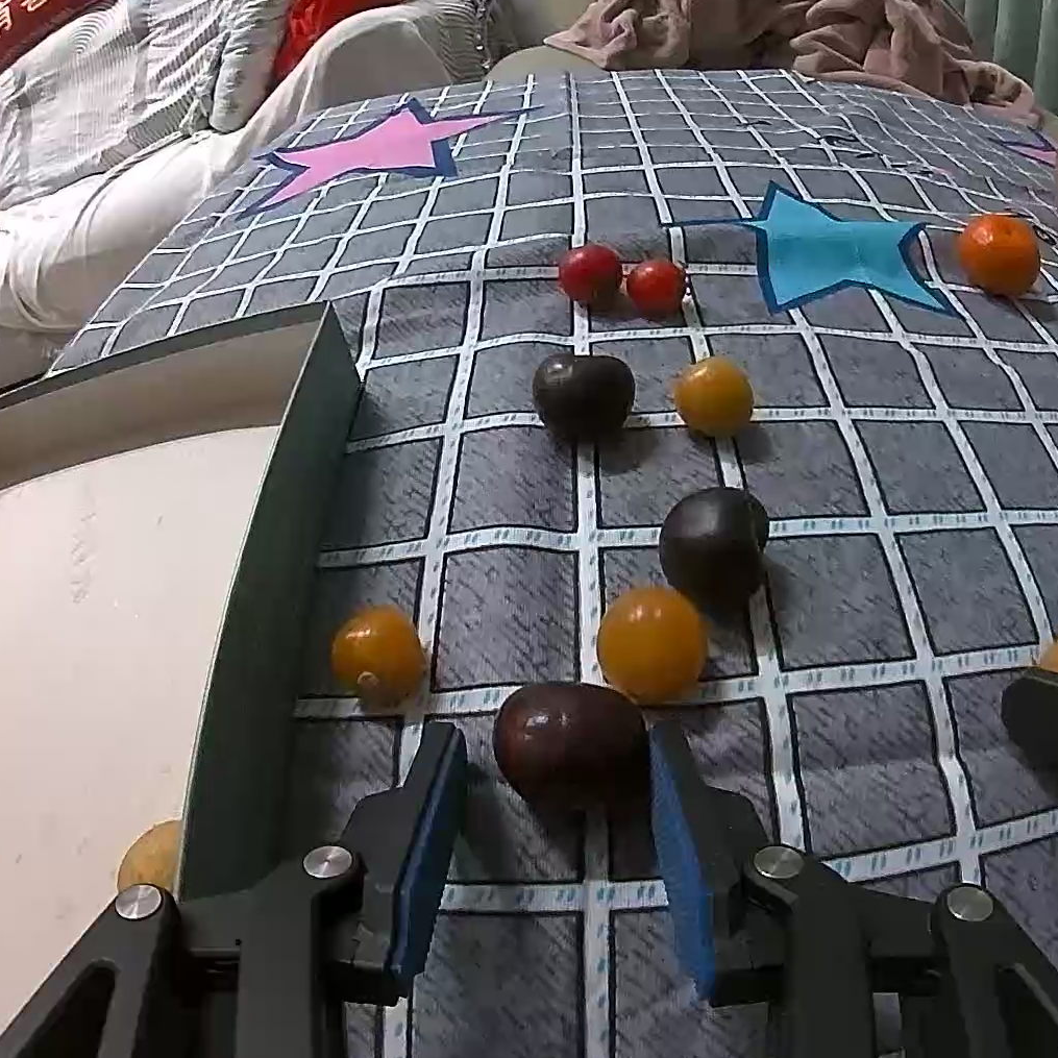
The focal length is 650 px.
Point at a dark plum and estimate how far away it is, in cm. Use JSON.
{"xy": [570, 744], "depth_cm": 10.7}
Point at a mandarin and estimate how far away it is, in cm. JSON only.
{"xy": [1000, 253], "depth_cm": 19.4}
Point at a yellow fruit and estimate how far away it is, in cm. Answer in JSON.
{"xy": [152, 852], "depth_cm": 9.6}
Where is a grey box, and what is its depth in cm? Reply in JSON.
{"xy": [299, 510], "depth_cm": 15.2}
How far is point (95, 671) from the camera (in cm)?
14.3
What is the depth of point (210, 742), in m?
0.101
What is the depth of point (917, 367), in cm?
18.5
